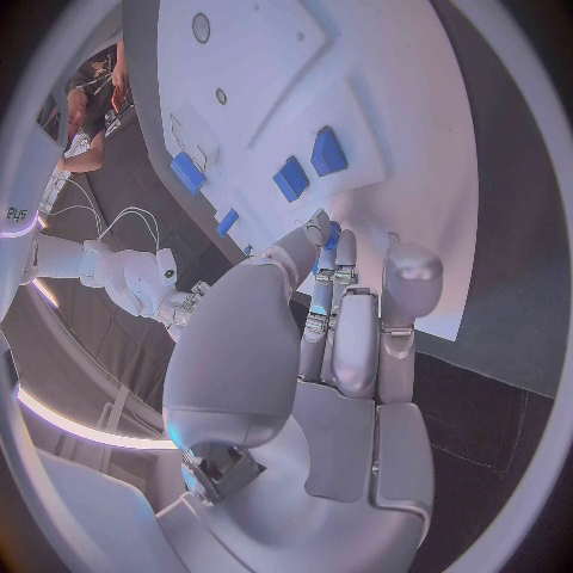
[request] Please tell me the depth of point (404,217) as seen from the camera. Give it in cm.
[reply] approx. 9.0cm
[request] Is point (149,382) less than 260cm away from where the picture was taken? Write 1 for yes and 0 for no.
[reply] 1
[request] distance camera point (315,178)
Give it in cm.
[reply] approx. 10.9cm
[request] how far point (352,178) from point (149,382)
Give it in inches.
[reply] approx. 71.6in
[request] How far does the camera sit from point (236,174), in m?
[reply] approx. 0.183m
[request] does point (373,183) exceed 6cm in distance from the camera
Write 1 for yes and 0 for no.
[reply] 1
